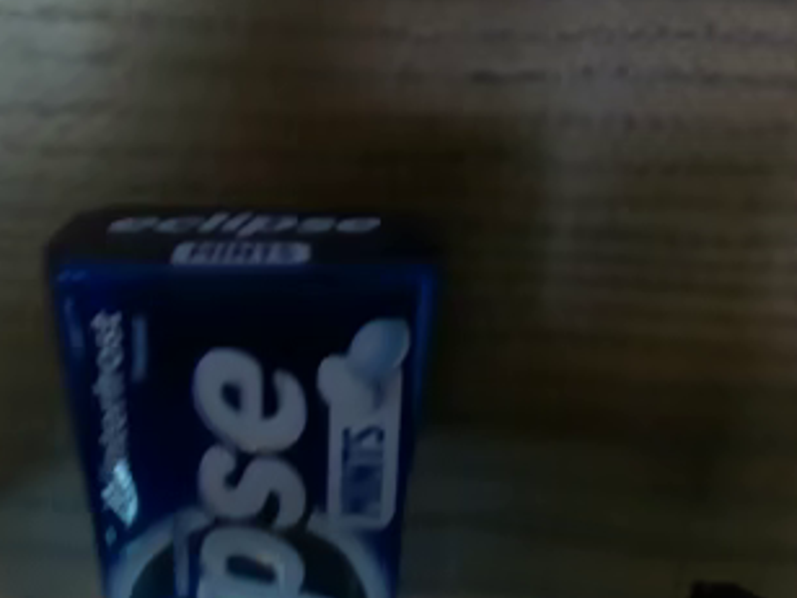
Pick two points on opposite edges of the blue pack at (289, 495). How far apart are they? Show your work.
True size ≈ 3.1 cm
Endpoints: (91, 495), (402, 495)
Size in the image = 402 - 91 = 311 px
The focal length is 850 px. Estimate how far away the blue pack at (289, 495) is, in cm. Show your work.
Depth = focal length * true size / size in the image = 850 * 3.1 / 311 = 8.5 cm
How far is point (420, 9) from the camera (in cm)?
8.9
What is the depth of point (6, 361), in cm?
10.3
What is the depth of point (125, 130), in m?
0.093
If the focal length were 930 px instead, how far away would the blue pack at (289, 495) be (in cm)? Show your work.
Depth = focal length * true size / size in the image = 930 * 3.1 / 311 = 9.3 cm
